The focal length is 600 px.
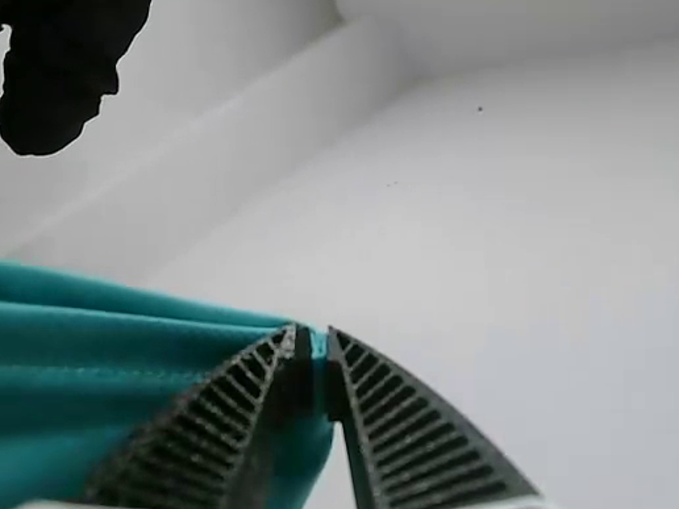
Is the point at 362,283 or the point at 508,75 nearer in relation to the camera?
the point at 362,283

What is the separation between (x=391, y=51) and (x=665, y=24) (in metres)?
0.490

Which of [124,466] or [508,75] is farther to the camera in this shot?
[508,75]

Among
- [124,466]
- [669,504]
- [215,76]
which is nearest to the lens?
[124,466]

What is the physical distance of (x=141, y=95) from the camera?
38.77 inches

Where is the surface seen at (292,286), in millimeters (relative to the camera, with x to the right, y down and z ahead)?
(-49, 33, 631)

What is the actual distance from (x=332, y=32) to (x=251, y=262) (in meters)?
0.553

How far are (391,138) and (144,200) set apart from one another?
39.2 cm

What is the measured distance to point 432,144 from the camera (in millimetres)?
773

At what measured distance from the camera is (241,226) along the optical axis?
2.904 ft

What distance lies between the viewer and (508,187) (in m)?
0.571

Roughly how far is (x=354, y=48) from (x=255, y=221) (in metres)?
0.376

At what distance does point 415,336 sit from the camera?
452 mm

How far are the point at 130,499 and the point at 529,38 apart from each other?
863mm

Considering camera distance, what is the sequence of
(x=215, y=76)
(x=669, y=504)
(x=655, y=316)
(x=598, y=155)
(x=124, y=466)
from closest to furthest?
(x=124, y=466)
(x=669, y=504)
(x=655, y=316)
(x=598, y=155)
(x=215, y=76)

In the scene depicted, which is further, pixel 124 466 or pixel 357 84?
pixel 357 84

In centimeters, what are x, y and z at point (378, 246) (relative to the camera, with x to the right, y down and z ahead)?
(3.9, -0.8, 60.4)

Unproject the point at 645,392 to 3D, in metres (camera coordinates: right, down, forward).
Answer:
(0.159, 0.072, 0.311)

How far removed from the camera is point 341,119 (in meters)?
1.020

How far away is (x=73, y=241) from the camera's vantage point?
0.904 meters

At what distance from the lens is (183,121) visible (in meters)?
1.012

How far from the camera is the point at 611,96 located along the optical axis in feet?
2.042

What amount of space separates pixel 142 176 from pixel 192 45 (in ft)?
0.835
